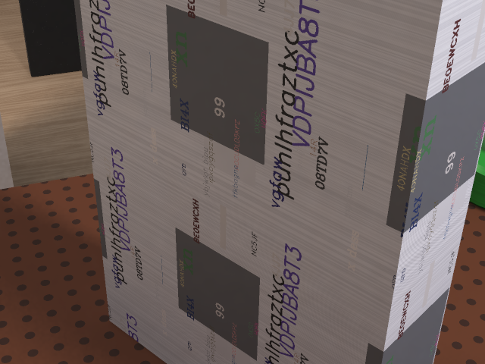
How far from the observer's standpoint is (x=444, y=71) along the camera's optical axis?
9.88 inches

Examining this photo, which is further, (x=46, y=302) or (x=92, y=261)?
(x=92, y=261)

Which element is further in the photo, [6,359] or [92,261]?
[92,261]

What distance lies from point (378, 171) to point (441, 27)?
60 mm

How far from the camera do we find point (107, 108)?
379mm

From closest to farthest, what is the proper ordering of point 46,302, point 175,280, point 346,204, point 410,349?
point 346,204
point 410,349
point 175,280
point 46,302

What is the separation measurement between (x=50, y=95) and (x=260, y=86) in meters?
2.074

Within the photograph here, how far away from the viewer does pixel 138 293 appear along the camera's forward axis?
43.6cm

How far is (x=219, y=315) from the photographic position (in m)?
0.387

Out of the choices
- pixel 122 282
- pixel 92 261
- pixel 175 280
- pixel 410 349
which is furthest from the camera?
pixel 92 261

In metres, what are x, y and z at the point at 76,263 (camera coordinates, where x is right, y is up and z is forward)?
(-0.114, -0.056, 0.523)

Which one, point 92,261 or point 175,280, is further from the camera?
point 92,261

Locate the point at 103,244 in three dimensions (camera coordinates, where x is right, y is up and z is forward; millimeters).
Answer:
(-81, -36, 441)

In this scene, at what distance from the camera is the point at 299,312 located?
0.341 metres

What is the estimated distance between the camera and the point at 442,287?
340mm

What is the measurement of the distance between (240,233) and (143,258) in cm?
8.9

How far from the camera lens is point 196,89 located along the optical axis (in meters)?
0.326

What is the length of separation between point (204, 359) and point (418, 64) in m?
0.231

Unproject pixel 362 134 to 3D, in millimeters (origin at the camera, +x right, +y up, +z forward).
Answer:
(43, 17, 273)

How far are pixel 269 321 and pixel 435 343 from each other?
0.265 feet

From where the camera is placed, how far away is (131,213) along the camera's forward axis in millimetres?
405

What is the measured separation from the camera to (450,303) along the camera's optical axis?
495 millimetres

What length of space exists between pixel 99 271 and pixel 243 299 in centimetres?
17.9
